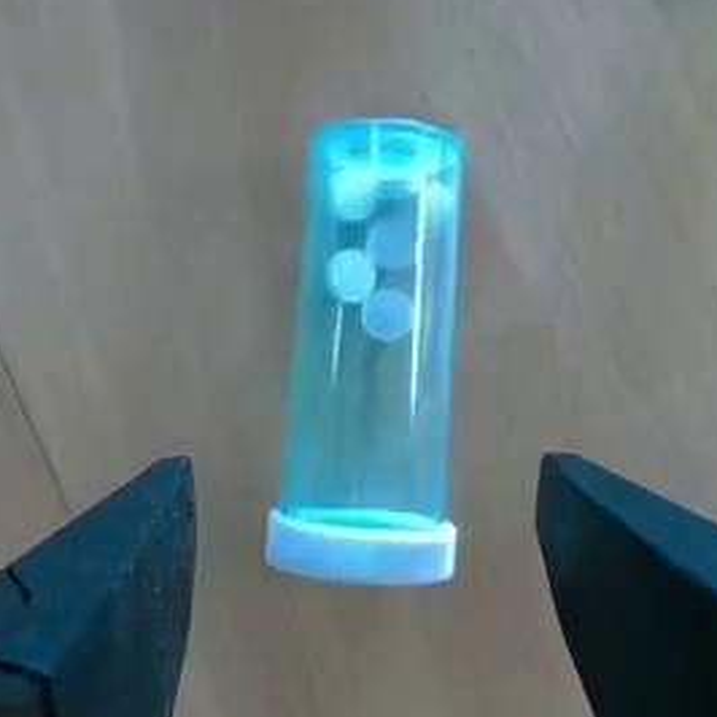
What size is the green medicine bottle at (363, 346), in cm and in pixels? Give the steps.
Real size: about 6.9 cm
Opposite edges: (360, 583), (367, 120)
Size in pixels = sqrt((367 - 360)^2 + (583 - 120)^2) = 463 px
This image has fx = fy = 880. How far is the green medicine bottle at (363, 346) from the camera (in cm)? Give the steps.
Depth = focal length * real size / size in pixels = 880 * 6.9 / 463 = 13.1 cm
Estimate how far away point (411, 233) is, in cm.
13.4
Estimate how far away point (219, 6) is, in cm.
14.1
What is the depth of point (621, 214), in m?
0.144
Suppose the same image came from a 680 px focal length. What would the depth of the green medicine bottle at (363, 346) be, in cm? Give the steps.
Depth = focal length * real size / size in pixels = 680 * 6.9 / 463 = 10.1 cm
